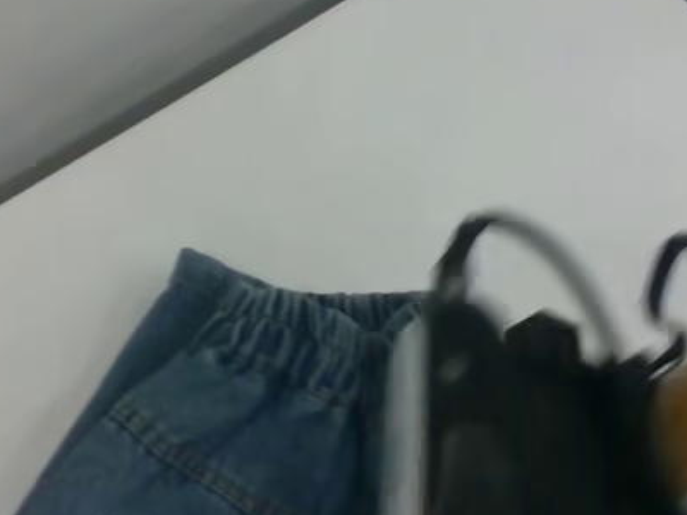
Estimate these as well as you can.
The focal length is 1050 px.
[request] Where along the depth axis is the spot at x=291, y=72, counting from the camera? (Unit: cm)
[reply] 61.2 cm
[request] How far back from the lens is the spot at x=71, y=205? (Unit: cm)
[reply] 53.6 cm
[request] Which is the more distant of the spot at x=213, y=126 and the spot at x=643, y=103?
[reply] the spot at x=643, y=103
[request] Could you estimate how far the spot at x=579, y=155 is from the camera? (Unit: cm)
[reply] 62.7 cm
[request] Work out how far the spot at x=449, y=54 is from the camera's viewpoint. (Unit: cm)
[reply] 65.0 cm
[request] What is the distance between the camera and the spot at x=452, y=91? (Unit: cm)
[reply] 63.2 cm
